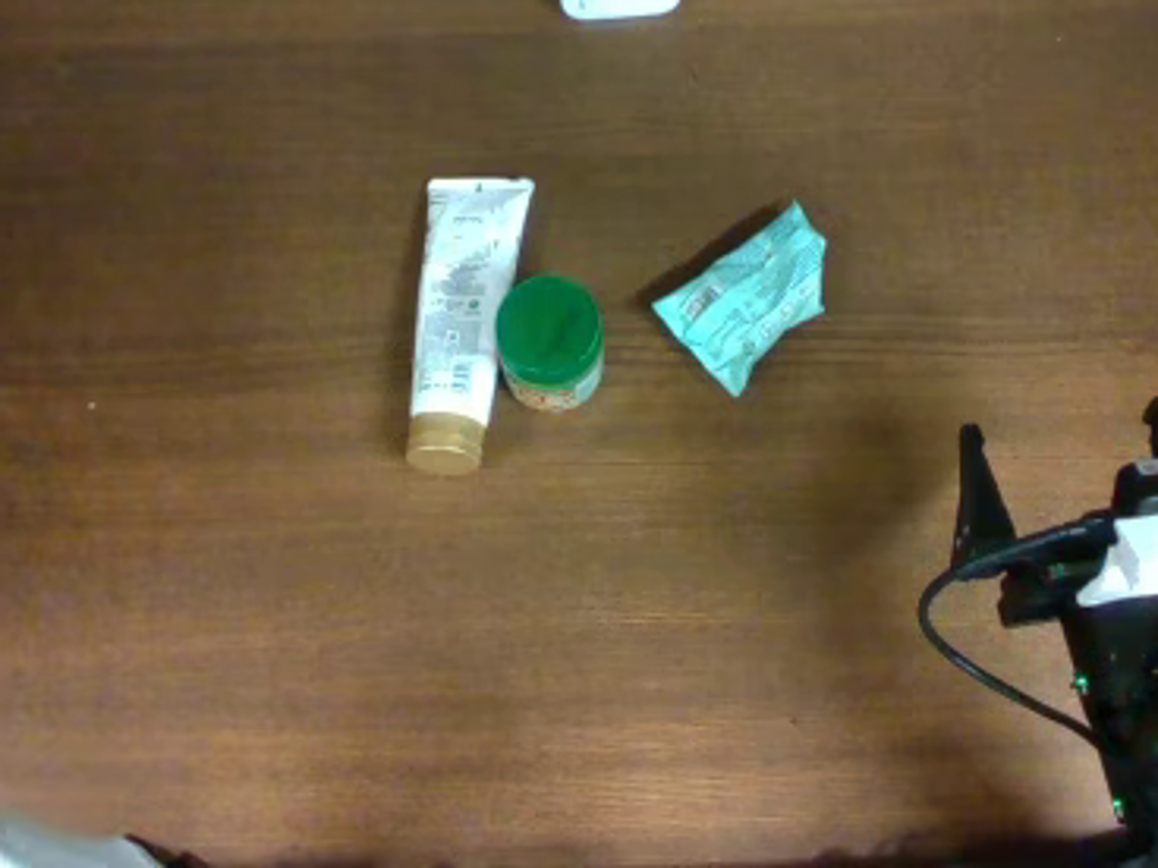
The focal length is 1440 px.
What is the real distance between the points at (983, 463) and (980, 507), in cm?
3.0
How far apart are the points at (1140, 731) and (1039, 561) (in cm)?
9.3
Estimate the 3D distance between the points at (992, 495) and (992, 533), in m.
0.03
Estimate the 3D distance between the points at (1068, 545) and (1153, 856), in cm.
14.4
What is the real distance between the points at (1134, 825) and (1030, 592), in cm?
11.9
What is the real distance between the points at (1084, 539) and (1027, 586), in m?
0.04
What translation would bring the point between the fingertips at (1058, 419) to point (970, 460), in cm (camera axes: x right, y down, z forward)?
-5.1, 2.0, -1.7
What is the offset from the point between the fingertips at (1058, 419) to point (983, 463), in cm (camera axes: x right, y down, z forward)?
-4.8, 2.0, -2.8
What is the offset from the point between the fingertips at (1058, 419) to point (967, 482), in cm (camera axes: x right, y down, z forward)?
-5.1, 3.3, -0.7
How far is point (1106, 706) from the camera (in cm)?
69.4
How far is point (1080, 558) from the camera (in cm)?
69.8
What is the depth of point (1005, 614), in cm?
73.8
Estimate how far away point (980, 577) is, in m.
0.73
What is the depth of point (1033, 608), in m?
0.72
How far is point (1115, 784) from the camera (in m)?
0.68
